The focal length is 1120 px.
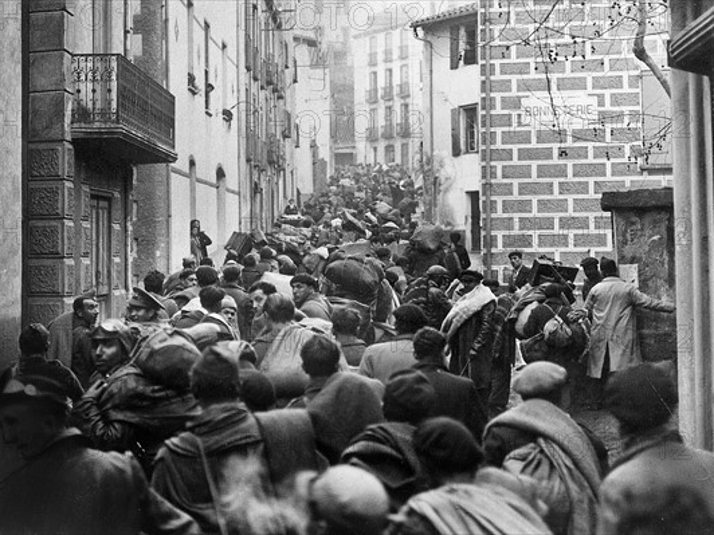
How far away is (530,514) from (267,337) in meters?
4.16

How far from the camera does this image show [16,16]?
11649 mm

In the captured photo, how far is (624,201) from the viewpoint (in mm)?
13809

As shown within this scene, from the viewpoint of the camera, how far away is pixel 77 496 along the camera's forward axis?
4.40m

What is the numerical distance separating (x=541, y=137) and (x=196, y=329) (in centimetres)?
1505

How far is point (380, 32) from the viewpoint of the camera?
182 ft

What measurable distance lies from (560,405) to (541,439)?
19.1 inches

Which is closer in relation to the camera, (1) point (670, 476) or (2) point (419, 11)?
(1) point (670, 476)

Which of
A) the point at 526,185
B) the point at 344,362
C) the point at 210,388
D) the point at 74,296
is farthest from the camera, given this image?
the point at 526,185

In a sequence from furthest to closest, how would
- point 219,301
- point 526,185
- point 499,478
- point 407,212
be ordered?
1. point 407,212
2. point 526,185
3. point 219,301
4. point 499,478

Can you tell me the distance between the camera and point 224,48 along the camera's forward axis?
27.5 meters

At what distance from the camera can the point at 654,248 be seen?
45.4 feet

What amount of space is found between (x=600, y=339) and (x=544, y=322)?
3.58 feet

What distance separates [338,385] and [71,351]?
4.15 metres

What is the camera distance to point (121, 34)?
17.2 metres

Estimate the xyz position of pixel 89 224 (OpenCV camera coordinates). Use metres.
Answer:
(-3.60, -0.58, 15.10)

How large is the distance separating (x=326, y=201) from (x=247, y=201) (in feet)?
42.4

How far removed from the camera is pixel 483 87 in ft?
71.1

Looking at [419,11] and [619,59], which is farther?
[419,11]

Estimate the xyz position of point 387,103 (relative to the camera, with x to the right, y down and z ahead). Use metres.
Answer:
(1.47, -7.95, 54.33)

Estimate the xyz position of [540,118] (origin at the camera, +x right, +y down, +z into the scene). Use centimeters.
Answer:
(348, -283, 2122)

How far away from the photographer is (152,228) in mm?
19815

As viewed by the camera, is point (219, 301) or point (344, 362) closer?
point (344, 362)
